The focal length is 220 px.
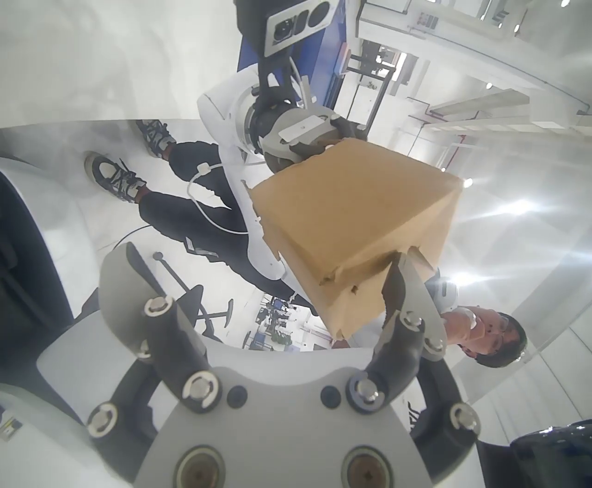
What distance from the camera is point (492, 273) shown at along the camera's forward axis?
4838 millimetres

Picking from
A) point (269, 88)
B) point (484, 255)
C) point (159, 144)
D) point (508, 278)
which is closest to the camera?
point (269, 88)

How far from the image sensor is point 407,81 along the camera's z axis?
6045 mm

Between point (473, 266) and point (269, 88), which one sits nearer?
point (269, 88)

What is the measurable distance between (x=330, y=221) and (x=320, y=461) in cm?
8.9

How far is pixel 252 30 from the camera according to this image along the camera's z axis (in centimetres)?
13.4

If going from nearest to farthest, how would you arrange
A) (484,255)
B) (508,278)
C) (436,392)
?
1. (436,392)
2. (508,278)
3. (484,255)

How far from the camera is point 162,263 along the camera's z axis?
60.90 inches

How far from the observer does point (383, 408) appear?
5.5 cm

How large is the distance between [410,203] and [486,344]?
1028 millimetres

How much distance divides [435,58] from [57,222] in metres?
7.148

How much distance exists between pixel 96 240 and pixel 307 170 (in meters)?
1.309

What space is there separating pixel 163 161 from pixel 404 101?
7.506 metres

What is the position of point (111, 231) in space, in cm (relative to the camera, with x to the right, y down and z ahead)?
(-91.4, -6.5, 111.5)

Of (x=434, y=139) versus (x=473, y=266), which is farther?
(x=434, y=139)

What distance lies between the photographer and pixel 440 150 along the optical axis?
6611mm

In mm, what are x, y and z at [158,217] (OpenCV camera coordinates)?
(-558, -112, 944)

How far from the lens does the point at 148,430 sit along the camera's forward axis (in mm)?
63

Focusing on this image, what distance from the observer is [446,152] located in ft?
21.340

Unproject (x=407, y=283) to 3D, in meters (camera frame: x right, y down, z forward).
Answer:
(0.054, 0.018, 0.098)

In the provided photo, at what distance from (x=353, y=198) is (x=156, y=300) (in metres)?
0.101

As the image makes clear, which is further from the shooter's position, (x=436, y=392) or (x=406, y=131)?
(x=406, y=131)

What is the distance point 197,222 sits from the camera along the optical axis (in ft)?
2.854
